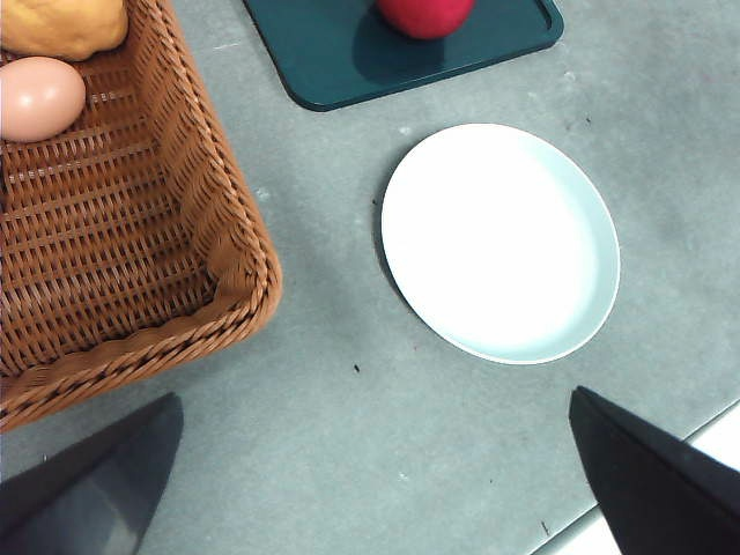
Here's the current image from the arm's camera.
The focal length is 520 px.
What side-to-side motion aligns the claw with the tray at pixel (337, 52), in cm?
left 3.4 centimeters

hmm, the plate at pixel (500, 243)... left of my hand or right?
right

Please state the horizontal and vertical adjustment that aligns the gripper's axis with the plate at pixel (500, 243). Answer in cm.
right 9.0 centimeters and down 4.3 centimeters

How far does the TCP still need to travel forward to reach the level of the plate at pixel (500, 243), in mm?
approx. 274 millimeters

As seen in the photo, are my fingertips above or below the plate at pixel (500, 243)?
below

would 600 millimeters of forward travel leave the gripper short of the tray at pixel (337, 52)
no

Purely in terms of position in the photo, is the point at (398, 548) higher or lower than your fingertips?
lower

